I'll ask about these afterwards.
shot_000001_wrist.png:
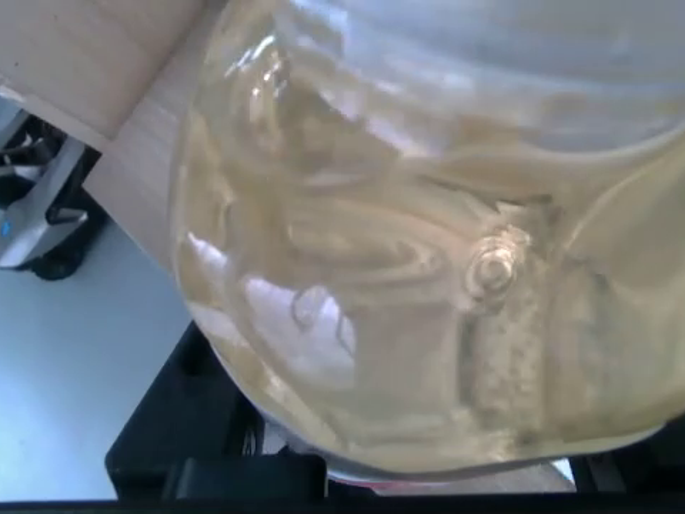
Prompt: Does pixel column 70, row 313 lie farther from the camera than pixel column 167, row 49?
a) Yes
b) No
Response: a

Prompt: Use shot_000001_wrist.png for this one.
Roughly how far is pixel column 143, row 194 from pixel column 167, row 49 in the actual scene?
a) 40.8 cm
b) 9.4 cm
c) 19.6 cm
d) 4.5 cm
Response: c

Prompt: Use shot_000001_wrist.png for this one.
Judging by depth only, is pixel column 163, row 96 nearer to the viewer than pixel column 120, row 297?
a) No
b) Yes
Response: b

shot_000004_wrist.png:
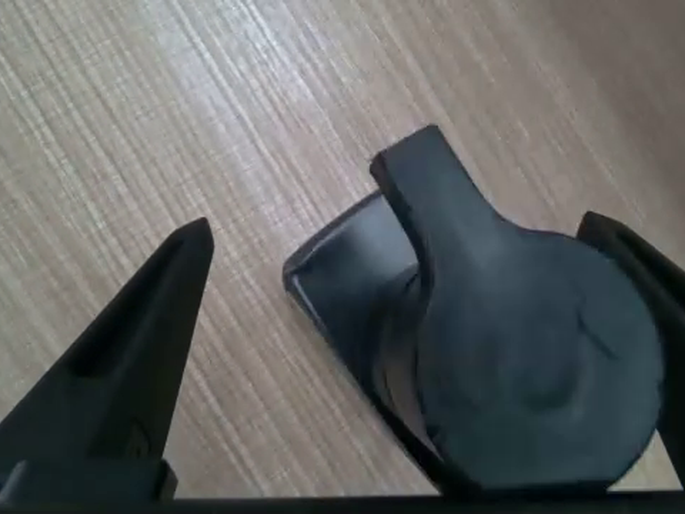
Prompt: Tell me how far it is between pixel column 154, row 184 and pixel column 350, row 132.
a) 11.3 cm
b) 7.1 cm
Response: b

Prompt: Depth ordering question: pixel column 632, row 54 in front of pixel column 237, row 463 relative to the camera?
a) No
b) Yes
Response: a

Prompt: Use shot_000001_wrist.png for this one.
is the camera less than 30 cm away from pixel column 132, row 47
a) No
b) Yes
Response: a

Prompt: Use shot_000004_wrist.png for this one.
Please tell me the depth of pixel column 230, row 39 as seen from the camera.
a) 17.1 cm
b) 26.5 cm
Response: a

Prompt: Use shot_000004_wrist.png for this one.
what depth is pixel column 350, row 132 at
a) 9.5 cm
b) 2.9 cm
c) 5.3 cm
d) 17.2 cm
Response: d

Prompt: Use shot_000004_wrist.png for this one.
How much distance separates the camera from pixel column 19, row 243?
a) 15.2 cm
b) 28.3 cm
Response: a

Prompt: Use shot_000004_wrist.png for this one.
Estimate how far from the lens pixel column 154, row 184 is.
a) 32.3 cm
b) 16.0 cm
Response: b

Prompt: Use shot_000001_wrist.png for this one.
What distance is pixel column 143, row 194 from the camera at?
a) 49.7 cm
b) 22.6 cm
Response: a

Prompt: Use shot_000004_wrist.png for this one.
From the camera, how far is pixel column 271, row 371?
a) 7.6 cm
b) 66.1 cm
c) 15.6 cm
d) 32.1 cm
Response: c

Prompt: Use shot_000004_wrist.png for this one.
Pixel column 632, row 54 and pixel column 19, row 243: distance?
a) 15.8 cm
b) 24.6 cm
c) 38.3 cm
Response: b

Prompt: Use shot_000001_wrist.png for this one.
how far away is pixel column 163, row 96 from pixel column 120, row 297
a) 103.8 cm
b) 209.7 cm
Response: a

